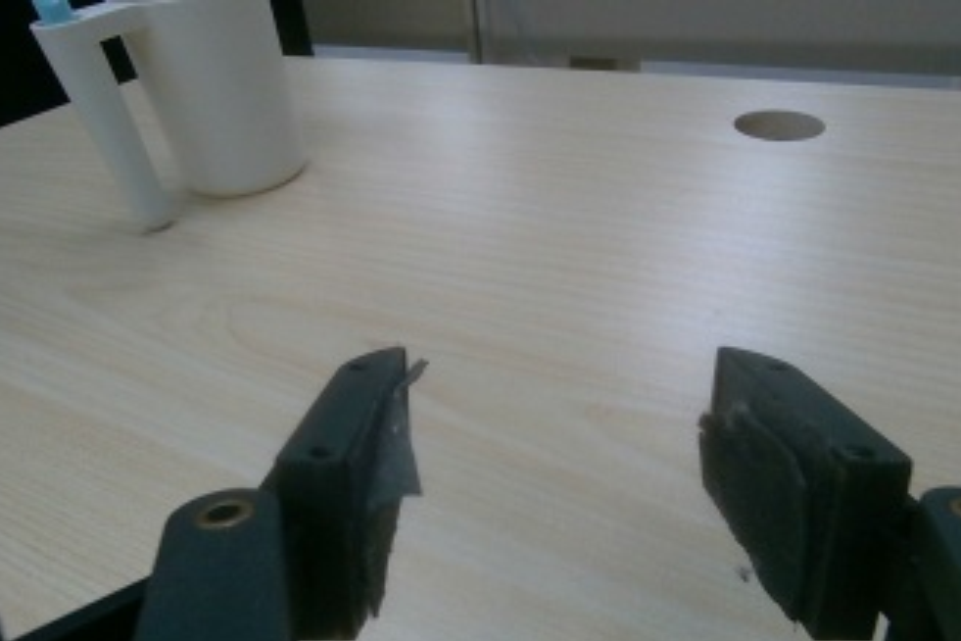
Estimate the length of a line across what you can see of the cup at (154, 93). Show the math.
True size: about 9.9 cm
Edges: (82, 120), (281, 48)
Apparent size = sqrt((281 - 82)^2 + (120 - 48)^2) = 212 px
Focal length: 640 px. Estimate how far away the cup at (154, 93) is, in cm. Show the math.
Depth = focal length * true size / apparent size = 640 * 9.9 / 212 = 29.9 cm
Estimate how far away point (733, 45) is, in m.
1.39
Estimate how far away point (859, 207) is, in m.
0.29
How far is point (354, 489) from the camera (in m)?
0.07
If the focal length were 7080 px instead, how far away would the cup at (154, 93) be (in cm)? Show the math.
Depth = focal length * true size / apparent size = 7080 * 9.9 / 212 = 330.6 cm
